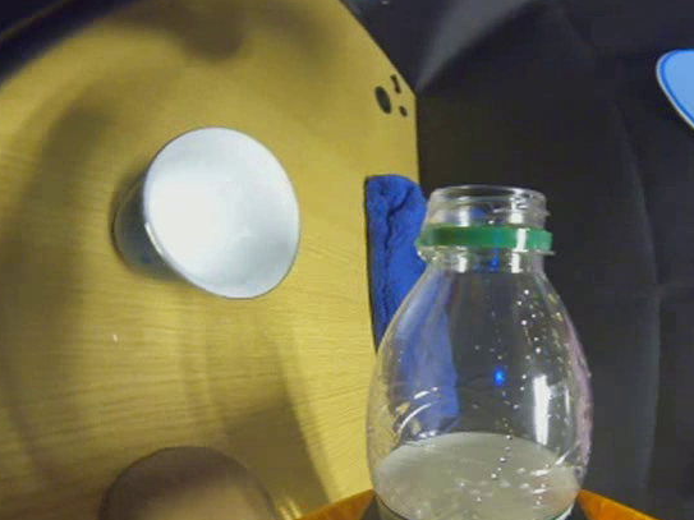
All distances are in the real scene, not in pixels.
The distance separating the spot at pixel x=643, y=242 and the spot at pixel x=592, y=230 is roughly 0.062 m.
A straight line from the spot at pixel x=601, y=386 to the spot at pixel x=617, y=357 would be 0.046 m long.
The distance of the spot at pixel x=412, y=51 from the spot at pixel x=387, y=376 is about 0.537 m.
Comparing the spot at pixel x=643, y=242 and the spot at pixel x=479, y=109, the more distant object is the spot at pixel x=479, y=109.
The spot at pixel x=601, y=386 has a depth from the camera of 0.381 m.
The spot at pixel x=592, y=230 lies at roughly 0.406 m from the camera.
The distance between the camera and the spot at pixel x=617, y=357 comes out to 0.372 m.
